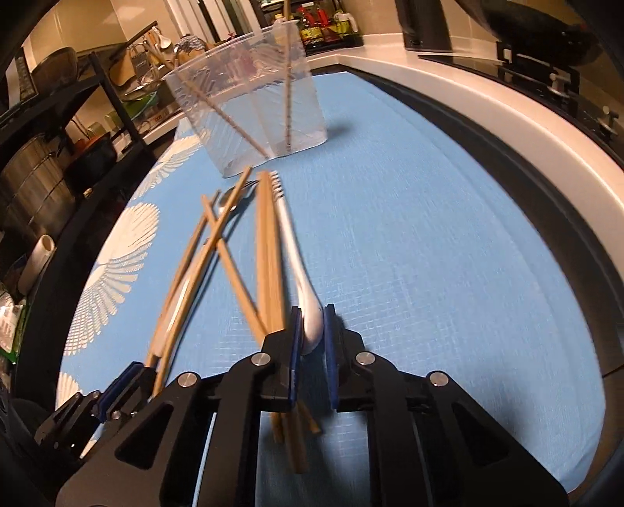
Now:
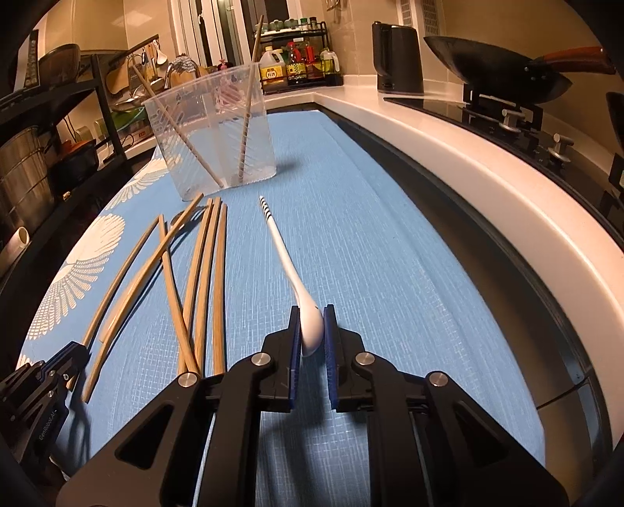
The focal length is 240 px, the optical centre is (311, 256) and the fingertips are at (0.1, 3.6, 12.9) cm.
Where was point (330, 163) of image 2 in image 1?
[386, 124]
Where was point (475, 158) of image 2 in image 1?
[534, 119]
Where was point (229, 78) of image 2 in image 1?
[259, 41]
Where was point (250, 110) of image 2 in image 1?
[292, 71]
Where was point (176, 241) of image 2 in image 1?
[229, 225]
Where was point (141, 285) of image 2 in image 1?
[196, 282]
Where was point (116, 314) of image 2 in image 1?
[170, 320]
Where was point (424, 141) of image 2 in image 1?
[478, 99]
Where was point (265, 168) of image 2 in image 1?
[315, 133]
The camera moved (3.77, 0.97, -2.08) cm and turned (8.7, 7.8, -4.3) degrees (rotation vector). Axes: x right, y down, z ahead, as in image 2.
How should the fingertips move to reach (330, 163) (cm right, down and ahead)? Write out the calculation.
Same point in image 1: (386, 124)
Lens distortion: too large to triangulate
Depth by eye ≈ 30.0 cm
Right of the camera ≈ 2.5 cm
Down from the camera ≈ -12.3 cm
Offset = (right, down, depth) − fingertips = (2.5, -12.3, 30.0) − (0.1, 3.6, 12.9) = (2.4, -15.9, 17.1) cm
Would closing now pinch that exact spot? no
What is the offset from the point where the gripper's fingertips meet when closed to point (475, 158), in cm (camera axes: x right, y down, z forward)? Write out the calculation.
Same point in image 1: (534, 119)
Lens distortion: too large to triangulate
Depth by eye ≈ 16.3 cm
Right of the camera ≈ 14.5 cm
Down from the camera ≈ -8.6 cm
Offset = (right, down, depth) − fingertips = (14.5, -8.6, 16.3) − (0.1, 3.6, 12.9) = (14.4, -12.2, 3.4) cm
Would closing now pinch that exact spot? no
